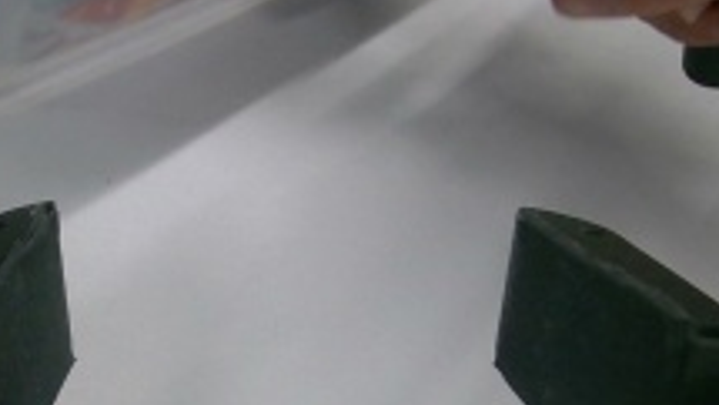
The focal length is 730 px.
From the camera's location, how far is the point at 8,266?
8.0cm

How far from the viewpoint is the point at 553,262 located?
102mm

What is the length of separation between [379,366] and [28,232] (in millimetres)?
116

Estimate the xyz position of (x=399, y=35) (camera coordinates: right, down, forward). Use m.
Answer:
(0.013, -0.058, 0.267)

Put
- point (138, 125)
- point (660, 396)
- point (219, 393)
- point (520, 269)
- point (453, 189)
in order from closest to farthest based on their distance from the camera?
point (660, 396) < point (520, 269) < point (219, 393) < point (138, 125) < point (453, 189)

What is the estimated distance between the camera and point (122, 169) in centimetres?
18.8

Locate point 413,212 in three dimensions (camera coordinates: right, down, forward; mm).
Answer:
(15, 3, 222)

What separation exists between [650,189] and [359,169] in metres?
0.116

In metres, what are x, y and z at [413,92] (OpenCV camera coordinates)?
(0.017, -0.036, 0.252)

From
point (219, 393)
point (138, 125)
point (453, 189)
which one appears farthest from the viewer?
point (453, 189)

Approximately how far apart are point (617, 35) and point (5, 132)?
0.250 metres

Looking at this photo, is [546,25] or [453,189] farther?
[546,25]

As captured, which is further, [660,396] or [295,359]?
[295,359]

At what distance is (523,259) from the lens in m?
0.109

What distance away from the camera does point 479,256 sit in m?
0.223

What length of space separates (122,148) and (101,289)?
4.4 centimetres

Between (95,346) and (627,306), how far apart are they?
0.115 m

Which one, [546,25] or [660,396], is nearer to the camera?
[660,396]

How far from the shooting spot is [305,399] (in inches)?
6.79

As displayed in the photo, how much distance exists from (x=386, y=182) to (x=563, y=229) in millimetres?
122

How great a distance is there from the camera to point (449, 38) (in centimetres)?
27.9

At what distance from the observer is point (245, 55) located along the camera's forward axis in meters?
0.229

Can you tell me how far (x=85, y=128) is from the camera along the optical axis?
19.0 cm
